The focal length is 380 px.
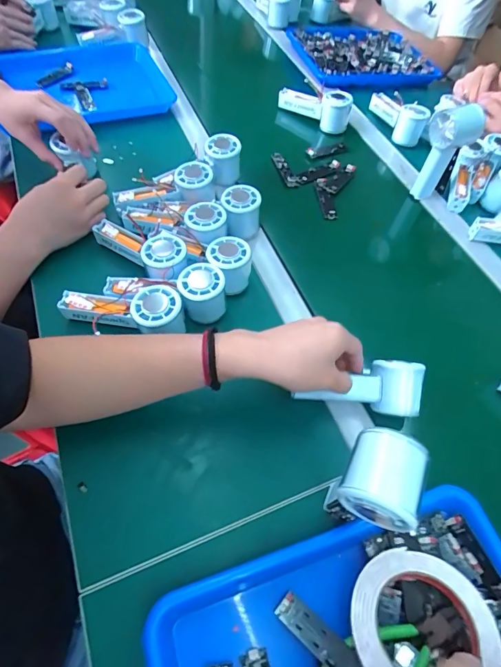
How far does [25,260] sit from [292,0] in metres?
1.026

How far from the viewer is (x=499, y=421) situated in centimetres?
54.8

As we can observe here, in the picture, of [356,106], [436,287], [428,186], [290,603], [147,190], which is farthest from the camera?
[356,106]

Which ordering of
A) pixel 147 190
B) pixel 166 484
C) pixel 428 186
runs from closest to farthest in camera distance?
pixel 166 484 < pixel 147 190 < pixel 428 186

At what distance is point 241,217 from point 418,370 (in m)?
0.318

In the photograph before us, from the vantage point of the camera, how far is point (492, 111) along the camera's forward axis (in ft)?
2.420

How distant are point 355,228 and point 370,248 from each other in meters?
0.065

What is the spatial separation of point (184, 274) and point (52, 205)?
209 millimetres

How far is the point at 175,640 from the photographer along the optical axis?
0.322m

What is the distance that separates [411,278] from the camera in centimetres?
81.7

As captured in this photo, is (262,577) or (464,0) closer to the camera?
(262,577)

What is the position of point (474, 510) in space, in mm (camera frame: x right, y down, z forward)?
(226, 179, 387)

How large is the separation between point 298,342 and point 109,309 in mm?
243

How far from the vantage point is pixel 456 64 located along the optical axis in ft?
4.197

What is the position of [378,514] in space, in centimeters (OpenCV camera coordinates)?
(9.2, 12.9, 27.4)

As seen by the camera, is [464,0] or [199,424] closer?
[199,424]

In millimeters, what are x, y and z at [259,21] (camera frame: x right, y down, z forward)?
(26, -888, 1091)

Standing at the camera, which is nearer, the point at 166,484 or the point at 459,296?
the point at 166,484

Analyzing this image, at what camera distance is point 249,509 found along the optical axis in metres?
0.400

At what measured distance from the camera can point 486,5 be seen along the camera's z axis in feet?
3.424

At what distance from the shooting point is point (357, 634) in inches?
12.31

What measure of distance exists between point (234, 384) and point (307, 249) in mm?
645

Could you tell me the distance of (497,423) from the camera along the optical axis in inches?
21.81
